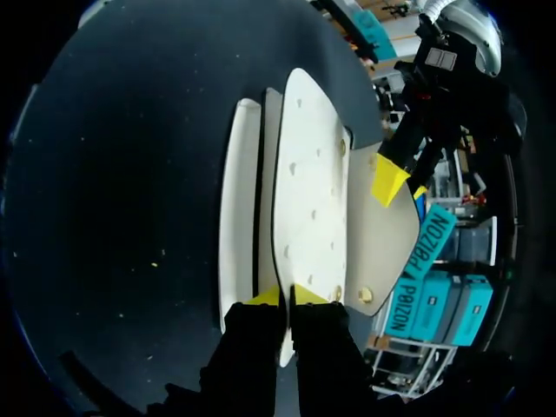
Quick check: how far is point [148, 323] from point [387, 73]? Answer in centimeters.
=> 386.5 cm
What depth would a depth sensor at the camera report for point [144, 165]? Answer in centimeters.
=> 8.6 cm
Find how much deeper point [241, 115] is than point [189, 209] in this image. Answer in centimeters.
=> 2.5 cm
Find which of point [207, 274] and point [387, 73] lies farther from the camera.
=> point [387, 73]
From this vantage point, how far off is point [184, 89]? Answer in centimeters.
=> 9.8 cm
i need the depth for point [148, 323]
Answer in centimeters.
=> 8.2 cm
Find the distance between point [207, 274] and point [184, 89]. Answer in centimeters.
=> 14.0 cm
